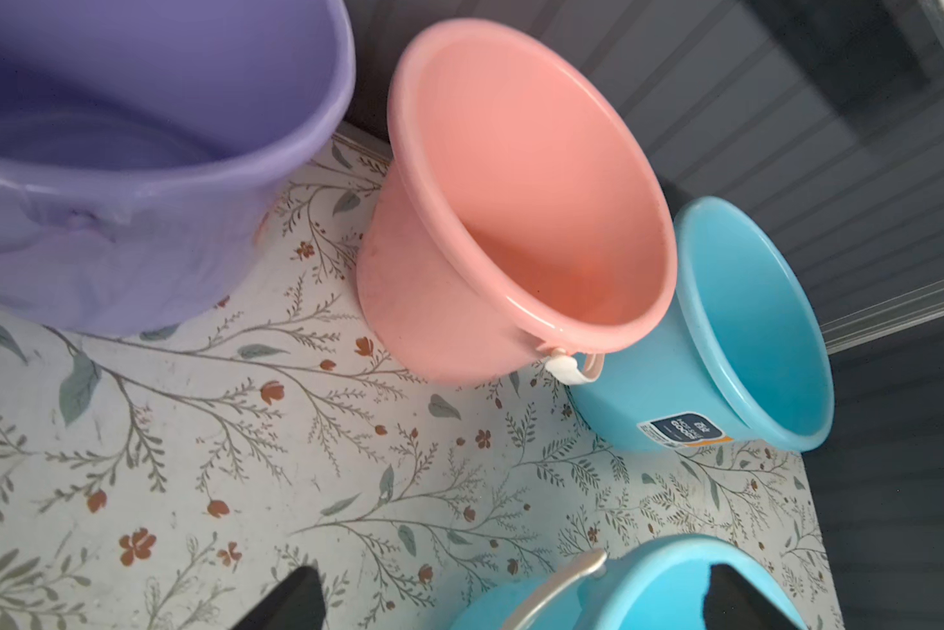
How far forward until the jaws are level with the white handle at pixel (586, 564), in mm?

approximately 76 millimetres

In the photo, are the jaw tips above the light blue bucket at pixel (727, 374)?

no

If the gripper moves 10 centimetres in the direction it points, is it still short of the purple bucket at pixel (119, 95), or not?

yes

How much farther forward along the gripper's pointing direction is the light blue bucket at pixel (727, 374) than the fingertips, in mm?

approximately 196 millimetres

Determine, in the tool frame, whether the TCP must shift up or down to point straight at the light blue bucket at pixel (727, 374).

down

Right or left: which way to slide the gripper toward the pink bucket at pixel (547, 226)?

right

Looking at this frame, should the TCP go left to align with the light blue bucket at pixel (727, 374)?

no

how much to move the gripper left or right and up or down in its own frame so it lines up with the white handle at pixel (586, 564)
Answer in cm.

right: 3.5 centimetres; down: 9.2 centimetres

